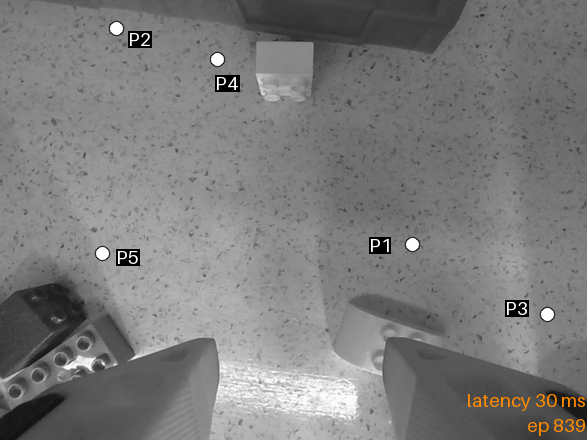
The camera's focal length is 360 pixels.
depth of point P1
About 226 millimetres from the camera.
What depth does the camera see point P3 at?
About 225 millimetres.
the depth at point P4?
Roughly 229 millimetres from the viewpoint.
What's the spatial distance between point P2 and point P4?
My estimate is 70 millimetres.
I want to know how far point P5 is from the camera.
I'd estimate 228 millimetres.
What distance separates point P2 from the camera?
Its depth is about 230 millimetres.
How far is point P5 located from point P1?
Approximately 197 millimetres.
